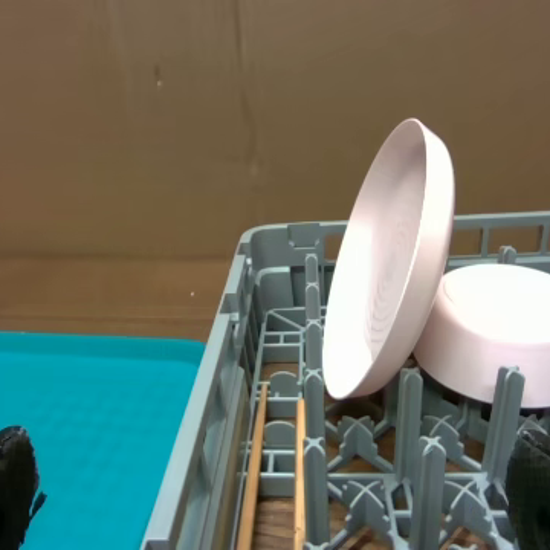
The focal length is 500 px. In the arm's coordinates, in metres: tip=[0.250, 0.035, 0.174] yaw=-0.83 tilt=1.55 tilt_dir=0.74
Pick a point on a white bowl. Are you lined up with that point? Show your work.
White bowl: at (512, 315)
Spot straight below the gripper: below the image
Offset right in the image ≈ 0.143 m
Offset up in the image ≈ 0.193 m
Image right, in the arm's axes = (cos(yaw), sin(yaw)) = (cos(-0.83), sin(-0.83)) = (0.675, -0.738)
Image up, in the arm's axes = (-sin(yaw), cos(yaw)) = (0.738, 0.675)
Move = offset right × image right + offset up × image up = 0.143 × (0.675, -0.738) + 0.193 × (0.738, 0.675) = (0.239, 0.025) m
New position = tip + move = (0.250, 0.035) + (0.239, 0.025) = (0.489, 0.060) m
Length of the move = √(0.239² + 0.025²) = 0.240 m
Lined up (within 0.02 m)? 0.240 ≥ 0.02, so no
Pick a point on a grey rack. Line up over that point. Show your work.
Grey rack: at (281, 315)
Spot straight below the gripper: below the image
Offset right in the image ≈ -0.002 m
Offset up in the image ≈ 0.336 m
Image right, in the arm's axes = (cos(yaw), sin(yaw)) = (cos(-0.83), sin(-0.83)) = (0.675, -0.738)
Image up, in the arm's axes = (-sin(yaw), cos(yaw)) = (0.738, 0.675)
Move = offset right × image right + offset up × image up = -0.002 × (0.675, -0.738) + 0.336 × (0.738, 0.675) = (0.247, 0.228) m
New position = tip + move = (0.250, 0.035) + (0.247, 0.228) = (0.497, 0.263) m
Length of the move = √(0.247² + 0.228²) = 0.336 m
Lined up to begin with (within 0.02 m)? 0.336 ≥ 0.02, so no
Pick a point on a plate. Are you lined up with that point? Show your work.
Plate: at (393, 251)
Spot straight below the gripper: below the image
Offset right in the image ≈ 0.082 m
Offset up in the image ≈ 0.254 m
Image right, in the arm's axes = (cos(yaw), sin(yaw)) = (cos(-0.83), sin(-0.83)) = (0.675, -0.738)
Image up, in the arm's axes = (-sin(yaw), cos(yaw)) = (0.738, 0.675)
Move = offset right × image right + offset up × image up = 0.082 × (0.675, -0.738) + 0.254 × (0.738, 0.675) = (0.243, 0.111) m
New position = tip + move = (0.250, 0.035) + (0.243, 0.111) = (0.493, 0.146) m
Length of the move = √(0.243² + 0.111²) = 0.267 m
Lined up (within 0.02 m)? 0.267 ≥ 0.02, so no
